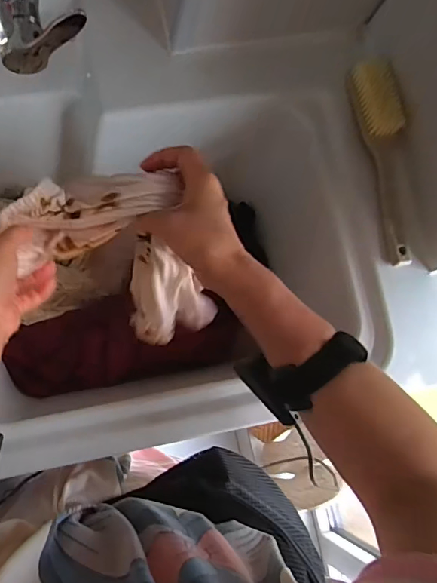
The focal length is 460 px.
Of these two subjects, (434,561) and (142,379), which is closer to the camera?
(434,561)

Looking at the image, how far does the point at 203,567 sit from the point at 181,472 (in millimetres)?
163

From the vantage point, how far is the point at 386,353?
0.537 meters

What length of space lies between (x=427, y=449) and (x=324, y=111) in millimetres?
393

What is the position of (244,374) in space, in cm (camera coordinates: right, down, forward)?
(1.9, 7.9, 42.3)

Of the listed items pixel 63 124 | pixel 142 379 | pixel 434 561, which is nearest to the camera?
pixel 434 561

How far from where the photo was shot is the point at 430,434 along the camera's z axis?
328 mm

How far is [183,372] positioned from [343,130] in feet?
1.122

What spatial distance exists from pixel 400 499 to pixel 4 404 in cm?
47.3

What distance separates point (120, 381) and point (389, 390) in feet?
1.262

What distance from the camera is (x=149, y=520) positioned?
0.331m

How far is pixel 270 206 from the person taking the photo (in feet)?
1.948

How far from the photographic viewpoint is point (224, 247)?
0.362 m

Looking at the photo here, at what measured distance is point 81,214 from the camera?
0.394m

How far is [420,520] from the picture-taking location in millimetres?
306

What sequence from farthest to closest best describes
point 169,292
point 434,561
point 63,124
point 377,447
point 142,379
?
point 142,379 → point 63,124 → point 169,292 → point 377,447 → point 434,561

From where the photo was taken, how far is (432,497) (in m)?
0.308

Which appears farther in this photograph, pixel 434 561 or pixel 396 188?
pixel 396 188

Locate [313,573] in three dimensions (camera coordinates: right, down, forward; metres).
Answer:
(0.082, 0.256, 0.407)

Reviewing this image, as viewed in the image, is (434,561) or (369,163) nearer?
(434,561)

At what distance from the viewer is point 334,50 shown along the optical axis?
571 millimetres

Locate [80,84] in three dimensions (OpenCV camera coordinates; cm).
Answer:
(-15.8, -22.4, 51.6)

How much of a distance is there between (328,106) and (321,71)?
0.040 m
